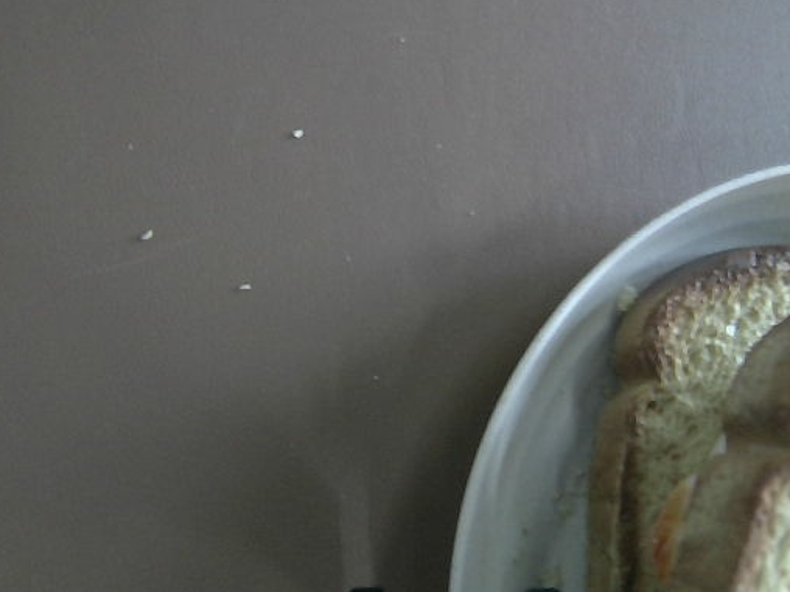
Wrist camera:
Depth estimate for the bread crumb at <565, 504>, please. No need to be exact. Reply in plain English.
Somewhere near 0.17 m.
